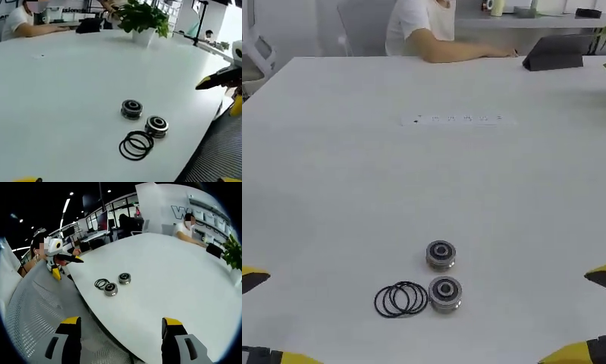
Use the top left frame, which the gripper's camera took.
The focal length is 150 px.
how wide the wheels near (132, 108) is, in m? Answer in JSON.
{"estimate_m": 0.040}
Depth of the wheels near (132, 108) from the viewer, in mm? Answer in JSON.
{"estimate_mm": 290}
